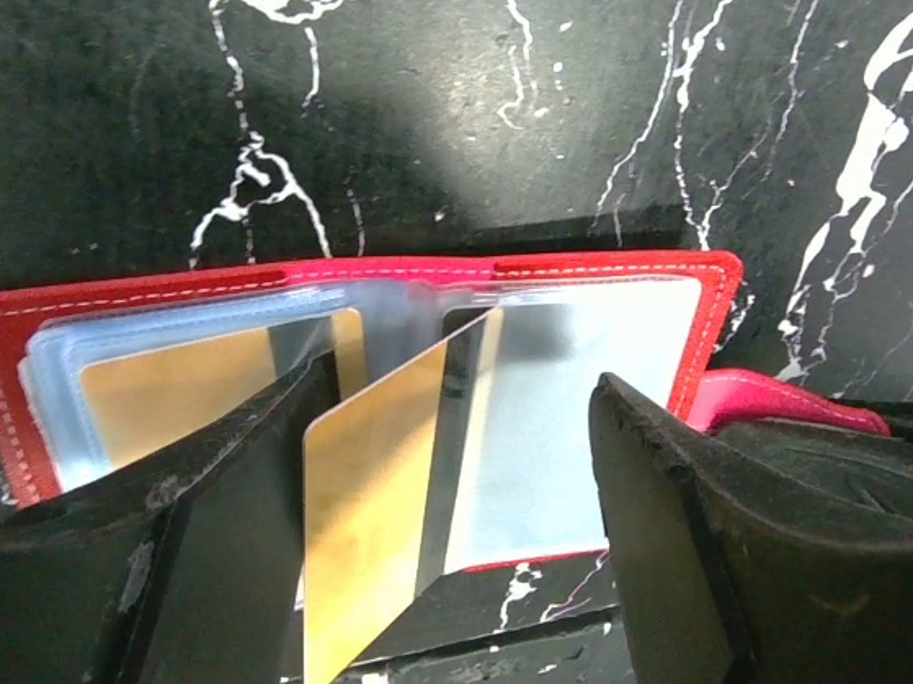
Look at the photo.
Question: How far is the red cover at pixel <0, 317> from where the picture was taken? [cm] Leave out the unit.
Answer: 12.8

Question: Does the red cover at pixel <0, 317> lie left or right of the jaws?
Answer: left

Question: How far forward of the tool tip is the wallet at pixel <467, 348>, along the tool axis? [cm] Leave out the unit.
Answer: 1.0

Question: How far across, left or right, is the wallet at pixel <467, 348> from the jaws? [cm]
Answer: 0.4 to the right

